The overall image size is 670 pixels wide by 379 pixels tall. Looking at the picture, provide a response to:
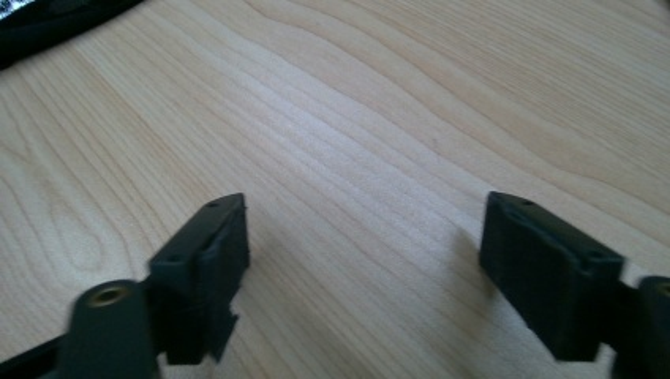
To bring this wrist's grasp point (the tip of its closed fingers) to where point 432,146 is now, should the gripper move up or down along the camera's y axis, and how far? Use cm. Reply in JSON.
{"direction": "up", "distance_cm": 2.4}

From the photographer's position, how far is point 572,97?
0.132 m

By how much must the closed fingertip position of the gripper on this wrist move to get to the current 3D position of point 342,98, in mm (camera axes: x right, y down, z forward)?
(-6, -43, 19)

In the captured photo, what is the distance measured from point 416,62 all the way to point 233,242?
0.105 m

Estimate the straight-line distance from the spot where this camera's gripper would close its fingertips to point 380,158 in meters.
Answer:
0.022

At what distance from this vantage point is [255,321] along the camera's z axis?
0.320ft

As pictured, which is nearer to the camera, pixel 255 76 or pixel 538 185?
pixel 538 185

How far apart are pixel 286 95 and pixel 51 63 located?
0.099m

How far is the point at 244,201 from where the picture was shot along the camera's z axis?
0.305ft

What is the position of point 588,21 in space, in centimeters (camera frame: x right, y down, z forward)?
(11.2, -7.4, 15.0)

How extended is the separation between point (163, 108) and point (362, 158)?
78 mm

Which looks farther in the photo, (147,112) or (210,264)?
(147,112)

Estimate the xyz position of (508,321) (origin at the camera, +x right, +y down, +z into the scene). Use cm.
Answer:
(5.0, 3.7, 9.7)

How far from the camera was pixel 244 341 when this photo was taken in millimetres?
95

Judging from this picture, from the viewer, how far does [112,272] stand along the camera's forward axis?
10.3 centimetres

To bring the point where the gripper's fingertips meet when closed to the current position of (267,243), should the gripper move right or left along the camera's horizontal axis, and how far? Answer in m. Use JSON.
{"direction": "left", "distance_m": 0.030}

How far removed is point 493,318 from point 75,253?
12.8cm

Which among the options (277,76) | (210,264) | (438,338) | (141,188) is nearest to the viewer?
(210,264)

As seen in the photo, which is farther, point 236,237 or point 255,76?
point 255,76

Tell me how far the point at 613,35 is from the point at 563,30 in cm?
2.1

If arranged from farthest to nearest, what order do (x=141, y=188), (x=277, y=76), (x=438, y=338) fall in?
(x=277, y=76)
(x=141, y=188)
(x=438, y=338)

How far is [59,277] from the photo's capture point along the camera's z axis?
4.04 inches

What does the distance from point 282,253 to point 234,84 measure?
0.234ft

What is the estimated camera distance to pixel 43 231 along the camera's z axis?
10.9 centimetres

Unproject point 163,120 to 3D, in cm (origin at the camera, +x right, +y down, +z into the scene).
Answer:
(-6.3, -2.6, 12.7)

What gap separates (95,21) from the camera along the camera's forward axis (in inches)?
5.84

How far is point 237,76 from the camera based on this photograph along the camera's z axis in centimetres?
13.6
